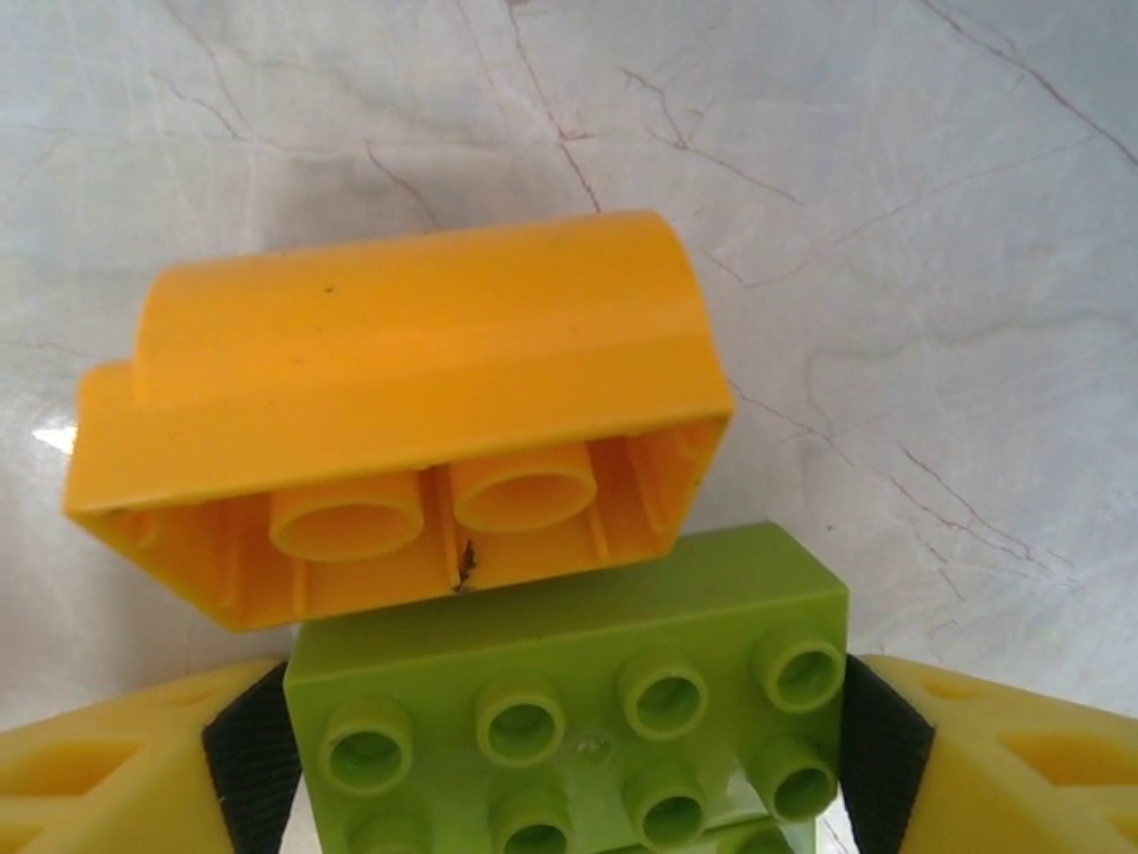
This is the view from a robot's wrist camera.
(1) Suppose a leash fixed at the camera lets a toy go as far as the green brick located at [587, 685] at most. Could the toy get to the orange brick located at [409, 392]?
Solution: yes
(2) After rotating the image a quarter turn to the left, would the orange brick located at [409, 392] sit above or below the green brick located at [587, 685]?
Solution: below
(3) In a copy of this image mirrored left-to-right, is the green brick located at [587, 685] to the left or right of the orange brick located at [409, 392]?
Solution: left
